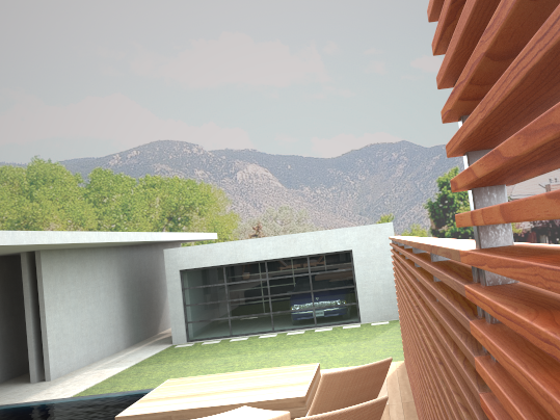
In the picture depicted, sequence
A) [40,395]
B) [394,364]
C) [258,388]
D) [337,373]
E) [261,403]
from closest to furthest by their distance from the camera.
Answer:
[337,373] < [261,403] < [258,388] < [394,364] < [40,395]

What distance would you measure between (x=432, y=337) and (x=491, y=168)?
111 inches

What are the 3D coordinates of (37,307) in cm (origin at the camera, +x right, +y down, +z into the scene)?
(-571, 227, 2213)

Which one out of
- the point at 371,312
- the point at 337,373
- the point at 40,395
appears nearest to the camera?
the point at 337,373

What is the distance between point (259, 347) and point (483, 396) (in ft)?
70.8

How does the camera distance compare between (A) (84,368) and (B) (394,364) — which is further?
(A) (84,368)

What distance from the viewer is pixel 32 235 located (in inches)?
675

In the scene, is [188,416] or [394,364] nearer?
[188,416]

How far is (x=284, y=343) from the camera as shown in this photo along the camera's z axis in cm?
2381

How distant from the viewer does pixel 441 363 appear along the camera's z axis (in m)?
3.97

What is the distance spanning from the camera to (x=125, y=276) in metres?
28.6

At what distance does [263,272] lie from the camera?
2728 centimetres

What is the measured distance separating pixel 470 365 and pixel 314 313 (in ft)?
80.4

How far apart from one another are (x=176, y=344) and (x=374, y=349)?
29.3 ft

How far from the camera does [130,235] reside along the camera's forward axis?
78.6ft

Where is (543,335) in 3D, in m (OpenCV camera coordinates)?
(0.34, 0.16, 1.20)

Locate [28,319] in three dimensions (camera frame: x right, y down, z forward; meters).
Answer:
(-5.78, 2.50, 21.63)

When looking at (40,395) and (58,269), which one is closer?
(40,395)

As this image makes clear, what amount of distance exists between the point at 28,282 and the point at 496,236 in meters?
20.6

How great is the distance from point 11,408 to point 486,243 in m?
12.2

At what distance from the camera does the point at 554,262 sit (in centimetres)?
115

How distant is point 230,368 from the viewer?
65.1 ft

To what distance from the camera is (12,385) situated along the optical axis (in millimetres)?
21635
